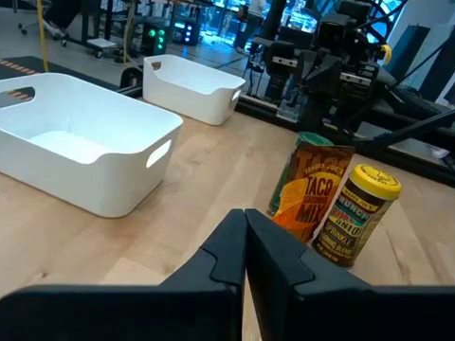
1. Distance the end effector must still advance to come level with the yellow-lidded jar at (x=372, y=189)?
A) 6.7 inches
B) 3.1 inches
A
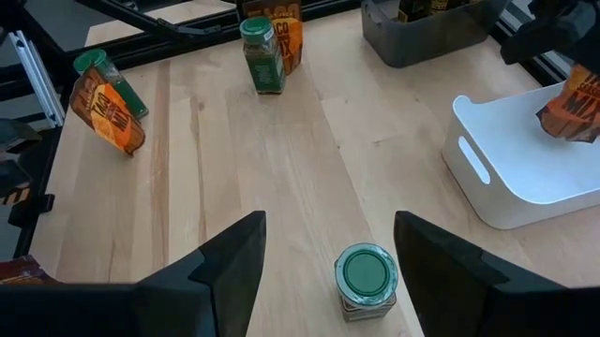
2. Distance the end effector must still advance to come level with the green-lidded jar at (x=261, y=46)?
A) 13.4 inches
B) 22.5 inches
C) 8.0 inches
A
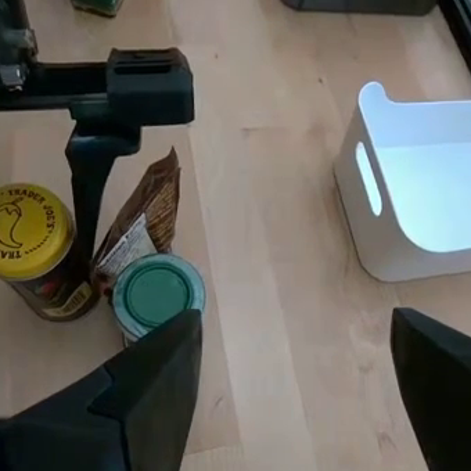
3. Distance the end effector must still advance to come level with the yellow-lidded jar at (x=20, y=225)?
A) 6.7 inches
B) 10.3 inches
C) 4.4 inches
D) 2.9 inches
C
